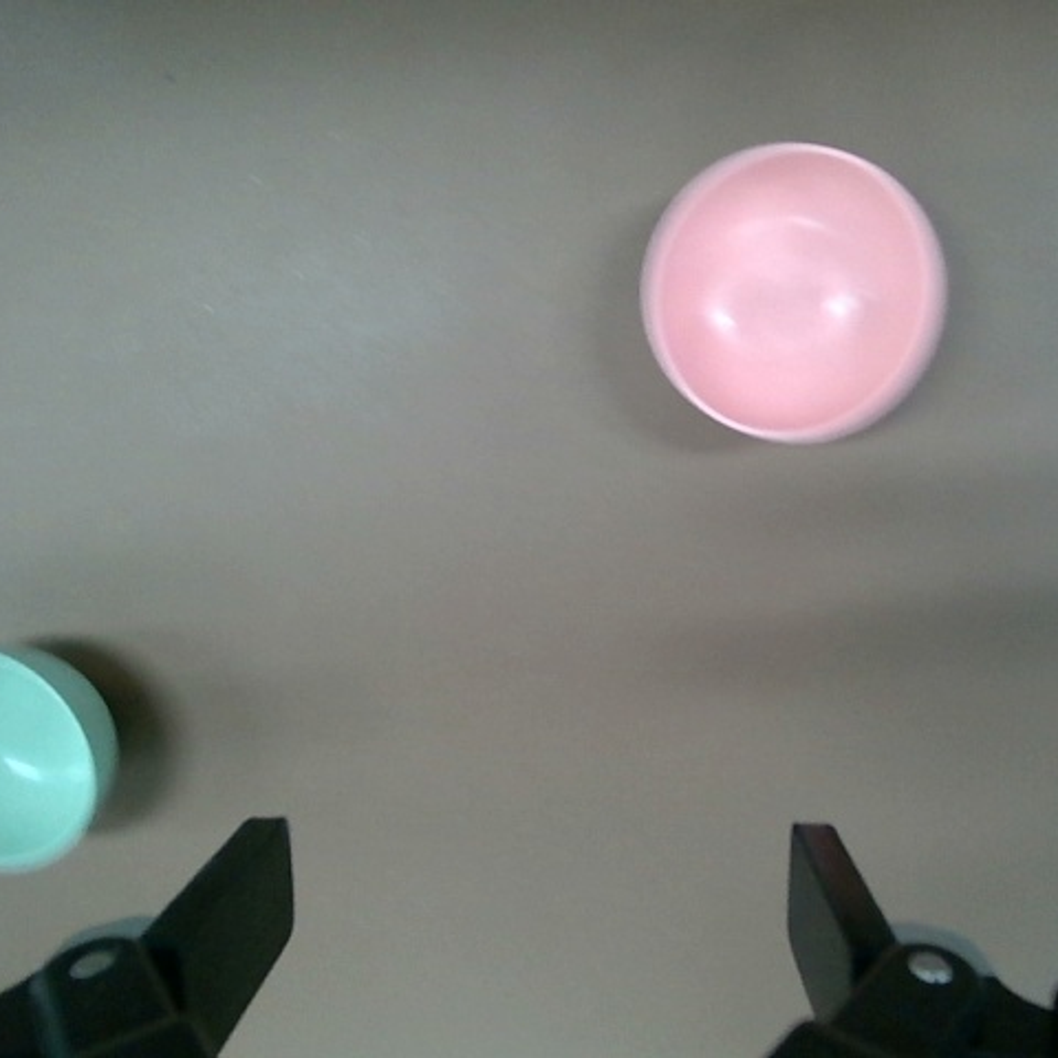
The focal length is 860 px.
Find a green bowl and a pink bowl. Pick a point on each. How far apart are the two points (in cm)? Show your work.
Green bowl: pixel (5, 737), depth: about 52.4 cm
Pink bowl: pixel (792, 265), depth: about 43.8 cm
Gap across the image: about 53.8 cm
Depth gap = 52.4 - 43.8 = 8.6 cm
Total distance = sqrt(gap across the image^2 + depth gap^2) = sqrt(53.8^2 + 8.6^2) = 54.5 cm
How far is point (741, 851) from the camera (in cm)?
51.4
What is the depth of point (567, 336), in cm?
46.7
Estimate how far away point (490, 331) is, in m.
0.47
